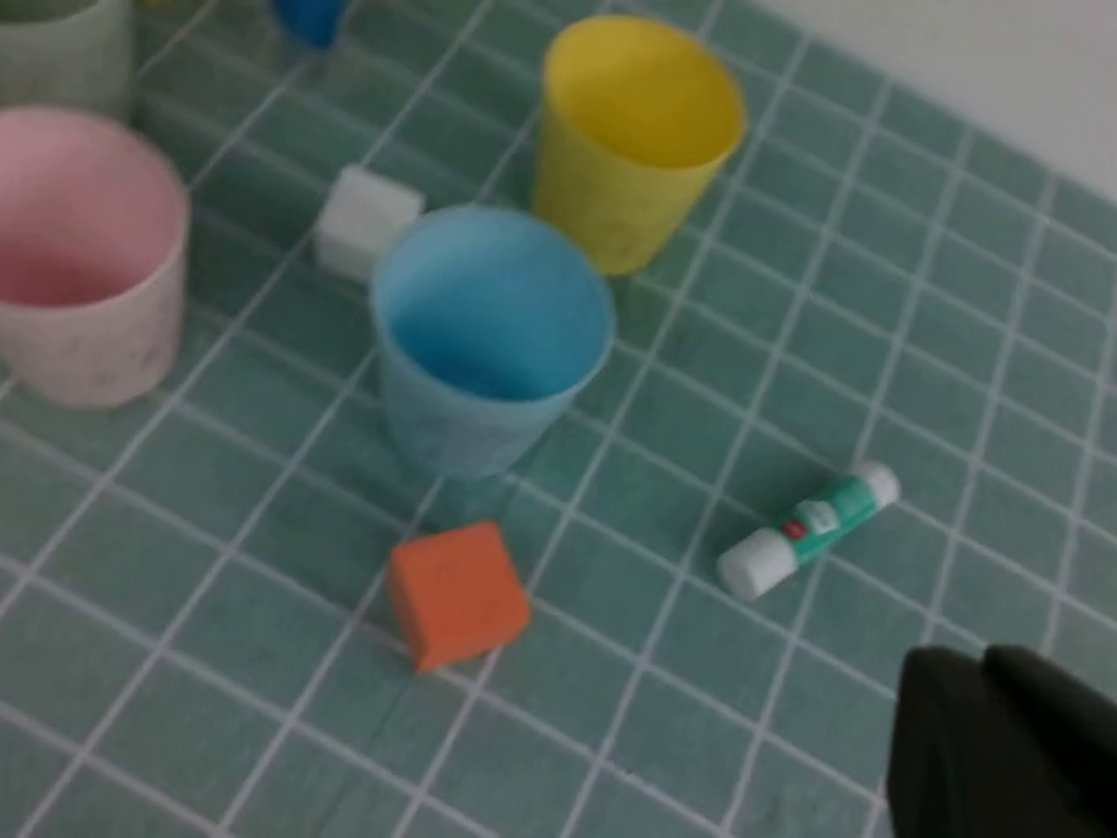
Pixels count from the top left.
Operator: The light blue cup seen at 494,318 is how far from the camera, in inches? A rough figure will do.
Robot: Approximately 16 in.
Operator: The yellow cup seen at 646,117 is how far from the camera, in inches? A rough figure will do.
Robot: Approximately 18 in.
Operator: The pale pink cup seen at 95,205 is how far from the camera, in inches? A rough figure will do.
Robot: Approximately 14 in.
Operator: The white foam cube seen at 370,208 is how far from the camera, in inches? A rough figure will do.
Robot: Approximately 17 in.
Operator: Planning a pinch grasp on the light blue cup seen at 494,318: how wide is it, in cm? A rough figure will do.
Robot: It's about 10 cm across.
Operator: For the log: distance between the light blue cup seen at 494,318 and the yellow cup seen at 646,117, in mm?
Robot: 122 mm
